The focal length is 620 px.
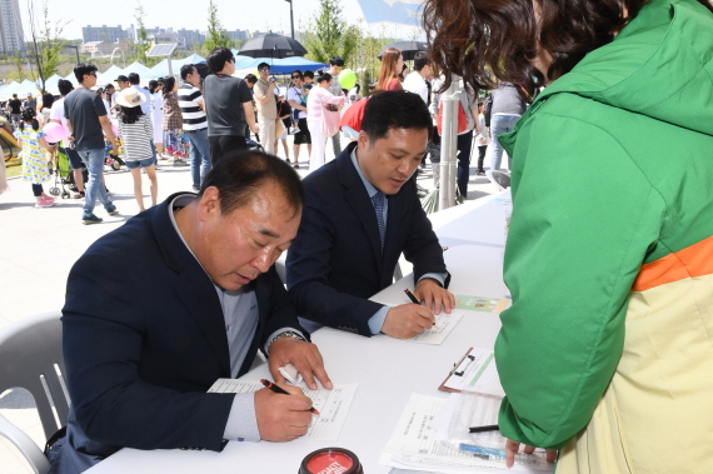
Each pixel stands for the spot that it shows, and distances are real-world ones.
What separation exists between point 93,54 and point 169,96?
59.1m

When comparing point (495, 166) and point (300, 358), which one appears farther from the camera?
point (495, 166)

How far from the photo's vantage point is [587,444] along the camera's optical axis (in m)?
0.80

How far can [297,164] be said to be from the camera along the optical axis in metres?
10.4

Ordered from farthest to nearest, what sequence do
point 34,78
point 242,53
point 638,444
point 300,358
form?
1. point 34,78
2. point 242,53
3. point 300,358
4. point 638,444

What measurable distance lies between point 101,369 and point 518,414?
91 cm

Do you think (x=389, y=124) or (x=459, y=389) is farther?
(x=389, y=124)

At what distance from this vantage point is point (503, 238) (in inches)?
114

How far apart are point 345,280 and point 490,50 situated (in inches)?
59.8

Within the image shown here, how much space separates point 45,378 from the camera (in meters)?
1.83

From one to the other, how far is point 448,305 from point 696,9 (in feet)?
4.59

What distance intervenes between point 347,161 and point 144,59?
28198 millimetres

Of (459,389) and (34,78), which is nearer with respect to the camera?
(459,389)

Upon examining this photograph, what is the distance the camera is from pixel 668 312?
66 centimetres

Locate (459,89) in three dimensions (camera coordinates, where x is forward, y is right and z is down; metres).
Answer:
(5.07, 0.85, -1.21)

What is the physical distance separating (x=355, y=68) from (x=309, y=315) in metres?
27.7

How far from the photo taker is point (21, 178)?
10.1m

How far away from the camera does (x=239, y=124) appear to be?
6.74 metres

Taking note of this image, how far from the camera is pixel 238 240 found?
148cm

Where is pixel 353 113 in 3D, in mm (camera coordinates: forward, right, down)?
(5064, -20, -1003)

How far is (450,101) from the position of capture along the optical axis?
477 centimetres

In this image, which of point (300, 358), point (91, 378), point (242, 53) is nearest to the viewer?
point (91, 378)

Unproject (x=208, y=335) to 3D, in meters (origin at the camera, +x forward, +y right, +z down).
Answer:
(1.58, -0.37, 0.25)
